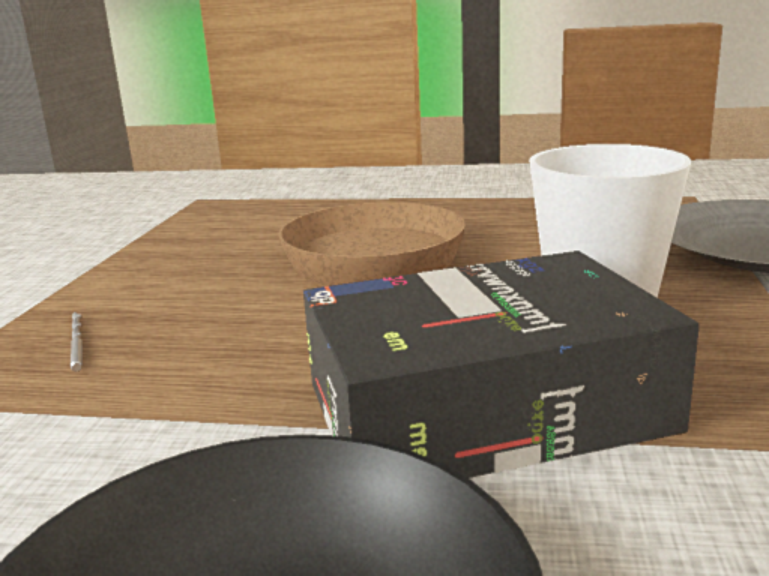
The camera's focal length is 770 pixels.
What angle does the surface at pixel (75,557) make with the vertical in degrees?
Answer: roughly 41 degrees
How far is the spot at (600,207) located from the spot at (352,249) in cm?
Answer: roughly 23 cm
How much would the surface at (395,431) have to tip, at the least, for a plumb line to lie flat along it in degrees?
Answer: roughly 0 degrees
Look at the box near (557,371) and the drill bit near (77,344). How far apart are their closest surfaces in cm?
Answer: roughly 14 cm
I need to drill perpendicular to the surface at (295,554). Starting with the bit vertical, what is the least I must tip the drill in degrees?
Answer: roughly 27 degrees
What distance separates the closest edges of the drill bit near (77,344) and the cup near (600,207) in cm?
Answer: roughly 27 cm
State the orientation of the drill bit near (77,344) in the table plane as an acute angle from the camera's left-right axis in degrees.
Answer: roughly 70 degrees
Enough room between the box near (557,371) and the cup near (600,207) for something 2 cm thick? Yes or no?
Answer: no
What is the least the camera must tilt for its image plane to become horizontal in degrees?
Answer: roughly 69 degrees
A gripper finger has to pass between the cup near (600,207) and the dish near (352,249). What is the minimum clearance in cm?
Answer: roughly 8 cm
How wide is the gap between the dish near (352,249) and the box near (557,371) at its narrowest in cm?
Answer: roughly 11 cm
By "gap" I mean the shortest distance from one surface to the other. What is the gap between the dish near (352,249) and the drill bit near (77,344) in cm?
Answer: roughly 14 cm
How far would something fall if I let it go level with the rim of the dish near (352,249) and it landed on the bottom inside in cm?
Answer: roughly 2 cm
